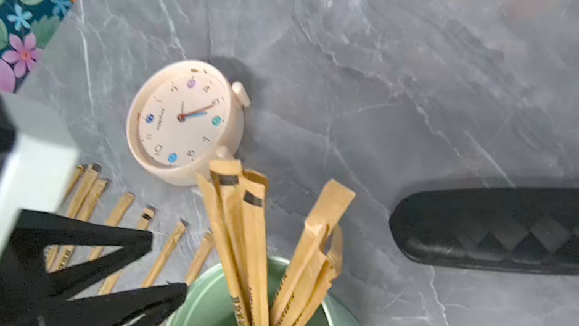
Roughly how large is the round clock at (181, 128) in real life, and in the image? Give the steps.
Physical size ≈ 12.4 cm
Edge pixels: (155, 174), (217, 70)
Size in pixels = √((217 - 155)² + (174 - 70)²) = 121 px
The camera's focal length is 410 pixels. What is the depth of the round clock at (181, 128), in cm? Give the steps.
Depth = focal length × physical size / size in pixels = 410 × 12.4 / 121 = 42.0 cm
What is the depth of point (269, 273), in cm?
23.3
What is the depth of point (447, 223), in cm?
32.8
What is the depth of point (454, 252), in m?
0.320
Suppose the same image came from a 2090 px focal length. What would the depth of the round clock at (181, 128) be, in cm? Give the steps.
Depth = focal length × physical size / size in pixels = 2090 × 12.4 / 121 = 214.2 cm
